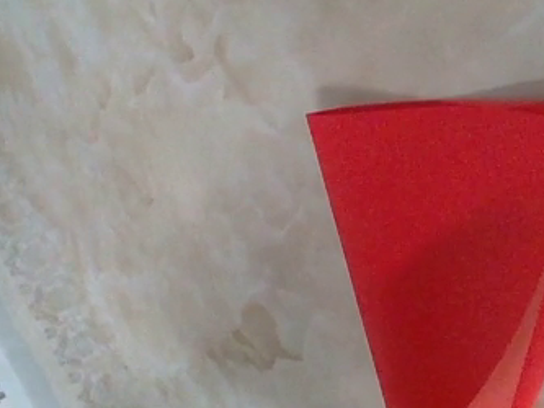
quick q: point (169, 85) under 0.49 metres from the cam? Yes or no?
yes

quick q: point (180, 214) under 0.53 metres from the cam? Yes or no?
yes

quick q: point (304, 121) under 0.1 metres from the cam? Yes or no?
no

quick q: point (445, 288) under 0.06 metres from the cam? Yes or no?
no

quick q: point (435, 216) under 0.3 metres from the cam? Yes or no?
yes

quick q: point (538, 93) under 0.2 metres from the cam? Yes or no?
yes

